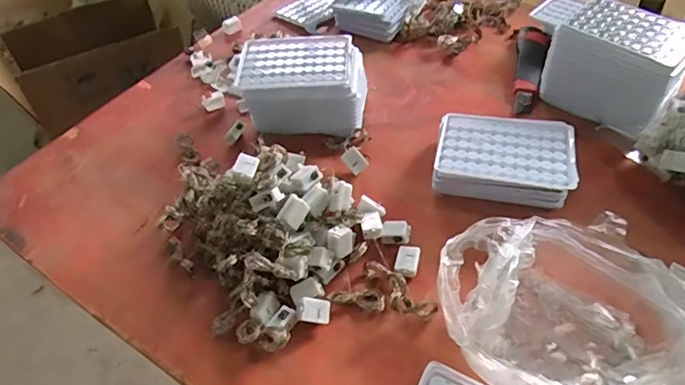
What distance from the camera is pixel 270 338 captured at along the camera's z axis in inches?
15.51

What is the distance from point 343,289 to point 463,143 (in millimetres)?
193

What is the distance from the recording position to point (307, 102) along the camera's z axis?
55.2cm

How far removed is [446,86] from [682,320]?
0.38 metres

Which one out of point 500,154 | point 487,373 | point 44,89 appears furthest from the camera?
point 44,89

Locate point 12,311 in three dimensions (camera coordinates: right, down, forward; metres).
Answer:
(-0.687, 0.249, 1.019)

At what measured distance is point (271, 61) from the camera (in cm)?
57.2

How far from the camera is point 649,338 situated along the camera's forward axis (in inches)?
15.89

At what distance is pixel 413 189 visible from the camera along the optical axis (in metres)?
0.52

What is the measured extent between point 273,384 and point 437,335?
0.462ft

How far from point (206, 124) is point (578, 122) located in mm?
447

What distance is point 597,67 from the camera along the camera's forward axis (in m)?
0.54

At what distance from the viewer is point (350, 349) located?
1.340ft

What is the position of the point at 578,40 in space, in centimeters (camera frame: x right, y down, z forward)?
(26.0, -16.8, 53.9)

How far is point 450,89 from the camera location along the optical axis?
25.10 inches

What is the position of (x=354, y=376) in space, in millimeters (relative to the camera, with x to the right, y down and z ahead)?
(10, 148, 394)

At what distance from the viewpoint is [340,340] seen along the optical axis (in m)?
0.41

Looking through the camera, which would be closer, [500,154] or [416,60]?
[500,154]

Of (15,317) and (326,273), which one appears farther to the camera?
(15,317)

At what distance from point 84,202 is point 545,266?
19.25 inches

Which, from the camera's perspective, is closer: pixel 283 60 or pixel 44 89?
pixel 283 60

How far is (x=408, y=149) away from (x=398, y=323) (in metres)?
0.21

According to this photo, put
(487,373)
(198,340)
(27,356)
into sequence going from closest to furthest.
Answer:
(487,373)
(198,340)
(27,356)
